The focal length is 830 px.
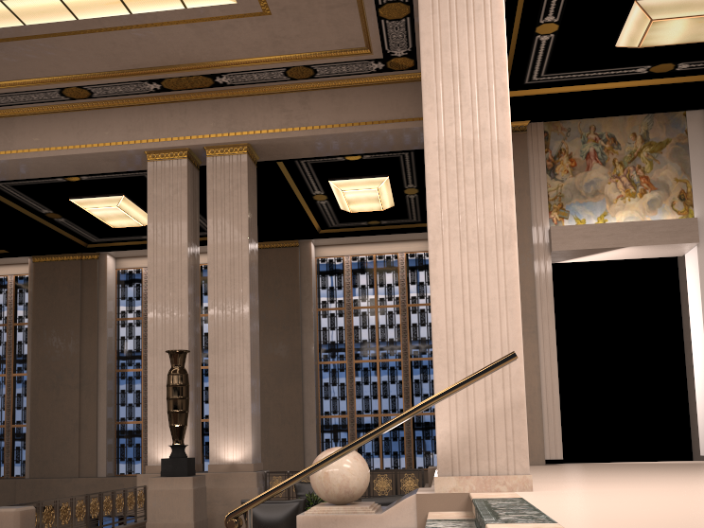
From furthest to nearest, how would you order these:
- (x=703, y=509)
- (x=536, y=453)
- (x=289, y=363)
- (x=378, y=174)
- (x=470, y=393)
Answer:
(x=289, y=363), (x=378, y=174), (x=536, y=453), (x=470, y=393), (x=703, y=509)

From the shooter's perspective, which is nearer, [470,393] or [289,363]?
[470,393]

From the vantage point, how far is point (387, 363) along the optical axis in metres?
20.4

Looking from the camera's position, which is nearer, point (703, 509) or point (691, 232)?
point (703, 509)

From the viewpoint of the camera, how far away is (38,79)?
1354cm

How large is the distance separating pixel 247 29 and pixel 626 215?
637 centimetres

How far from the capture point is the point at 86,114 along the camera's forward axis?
14.3 m

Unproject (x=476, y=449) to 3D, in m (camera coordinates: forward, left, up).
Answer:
(6.41, -0.97, -1.44)

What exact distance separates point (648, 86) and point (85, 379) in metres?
14.6

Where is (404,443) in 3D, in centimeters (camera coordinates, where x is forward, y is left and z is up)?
(1993, -127, -433)

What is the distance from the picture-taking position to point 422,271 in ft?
68.2

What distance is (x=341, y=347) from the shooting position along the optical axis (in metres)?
20.6

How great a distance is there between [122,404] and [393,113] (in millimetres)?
11403

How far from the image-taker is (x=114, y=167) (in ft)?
48.8

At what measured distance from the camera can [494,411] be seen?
254 inches

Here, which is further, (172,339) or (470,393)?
(172,339)

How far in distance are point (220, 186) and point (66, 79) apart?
294 centimetres

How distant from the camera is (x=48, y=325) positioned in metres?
20.8

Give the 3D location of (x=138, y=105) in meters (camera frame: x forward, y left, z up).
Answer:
(14.23, 3.60, 2.66)

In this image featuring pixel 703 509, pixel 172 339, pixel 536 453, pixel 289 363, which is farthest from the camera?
pixel 289 363

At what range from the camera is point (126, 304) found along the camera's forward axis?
70.3 feet

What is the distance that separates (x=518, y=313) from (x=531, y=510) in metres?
2.23

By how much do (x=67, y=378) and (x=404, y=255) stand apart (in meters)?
8.99
